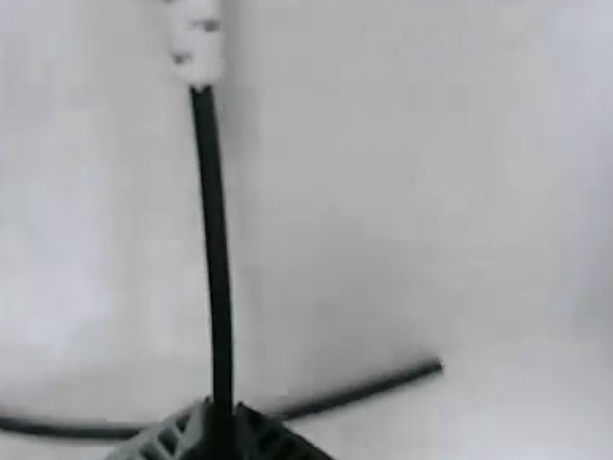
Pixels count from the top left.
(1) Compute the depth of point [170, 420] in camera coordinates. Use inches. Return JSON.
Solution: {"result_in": 4.6}
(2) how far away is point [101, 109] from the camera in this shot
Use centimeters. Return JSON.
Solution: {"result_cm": 11.4}
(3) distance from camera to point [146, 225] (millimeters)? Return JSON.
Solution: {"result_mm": 126}
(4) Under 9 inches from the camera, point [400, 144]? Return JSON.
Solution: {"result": true}
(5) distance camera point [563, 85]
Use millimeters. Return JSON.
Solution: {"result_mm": 128}
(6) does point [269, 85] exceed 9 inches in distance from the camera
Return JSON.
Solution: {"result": false}
